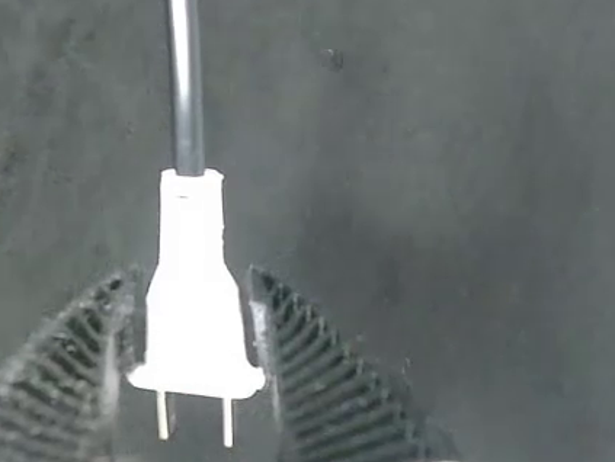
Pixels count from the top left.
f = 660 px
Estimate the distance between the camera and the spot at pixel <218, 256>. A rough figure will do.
Approx. 113mm

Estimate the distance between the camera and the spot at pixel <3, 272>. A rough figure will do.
Approx. 174mm

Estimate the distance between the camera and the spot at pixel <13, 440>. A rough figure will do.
Approx. 83mm

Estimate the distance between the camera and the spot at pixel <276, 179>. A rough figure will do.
Approx. 195mm

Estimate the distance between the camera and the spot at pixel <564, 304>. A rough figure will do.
Approx. 231mm

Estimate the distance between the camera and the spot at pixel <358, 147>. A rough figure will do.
Approx. 201mm

